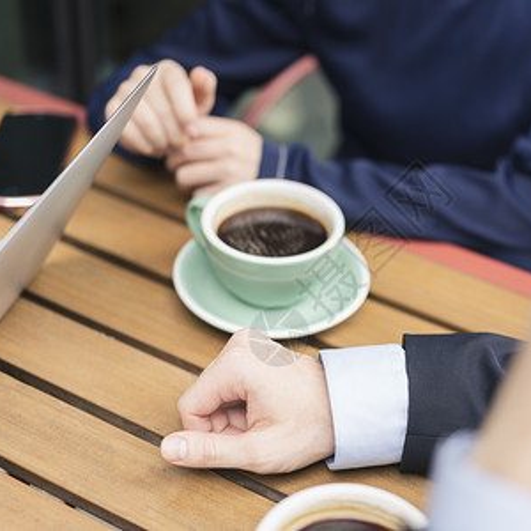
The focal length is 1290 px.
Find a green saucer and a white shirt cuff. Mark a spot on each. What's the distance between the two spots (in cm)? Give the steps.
Green saucer: pixel (275, 323), depth ≈ 102.8 cm
White shirt cuff: pixel (367, 404), depth ≈ 93.7 cm
Offset in the image plane ≈ 9.1 cm
Depth offset = 102.8 - 93.7 = 9.1 cm
Straight-line distance = sqrt(offset in the image plane^2 + depth offset^2) = sqrt(9.1^2 + 9.1^2) = 12.9 cm
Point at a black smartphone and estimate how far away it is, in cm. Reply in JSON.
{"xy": [23, 160], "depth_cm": 117.0}
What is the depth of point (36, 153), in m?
1.180
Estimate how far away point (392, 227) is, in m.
1.171
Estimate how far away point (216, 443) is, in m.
0.894
